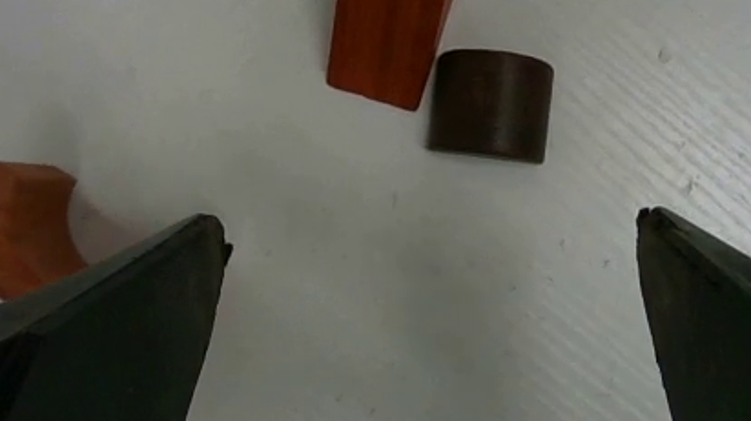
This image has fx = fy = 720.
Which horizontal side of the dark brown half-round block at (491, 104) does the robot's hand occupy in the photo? left
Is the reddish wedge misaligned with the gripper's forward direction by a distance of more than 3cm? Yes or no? no
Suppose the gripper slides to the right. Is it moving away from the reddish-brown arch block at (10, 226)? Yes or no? yes
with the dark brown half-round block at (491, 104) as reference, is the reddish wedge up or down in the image up
